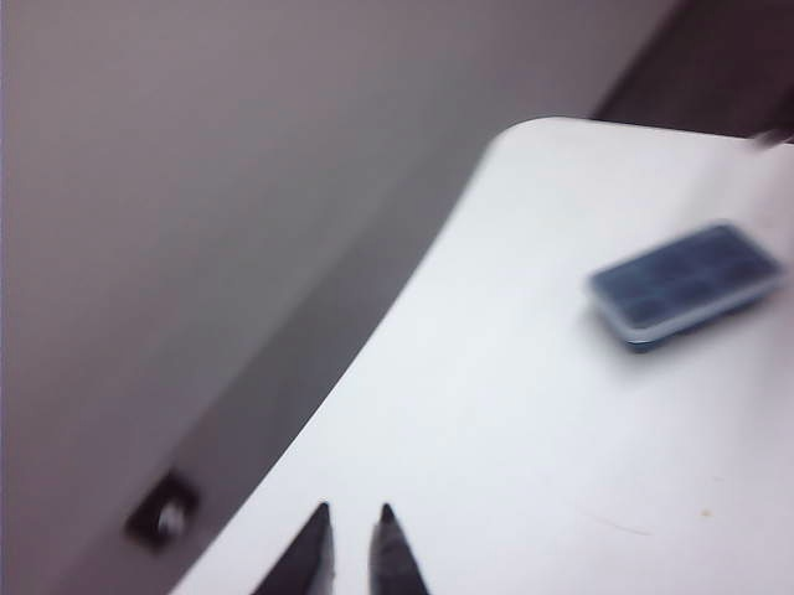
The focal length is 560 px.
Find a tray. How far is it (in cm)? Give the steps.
Position in the image: (685, 283)
Opposite edges: (602, 319), (763, 247)
Size in pixels = sqrt((763 - 602)^2 + (319 - 247)^2) = 176 px
Physical size: about 11.9 cm
Depth = focal length * physical size / size in pixels = 560 * 11.9 / 176 = 37.9 cm
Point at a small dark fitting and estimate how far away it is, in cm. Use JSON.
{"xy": [163, 513], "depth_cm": 74.9}
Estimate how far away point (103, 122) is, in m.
0.535
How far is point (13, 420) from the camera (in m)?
0.551
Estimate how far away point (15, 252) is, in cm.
50.6
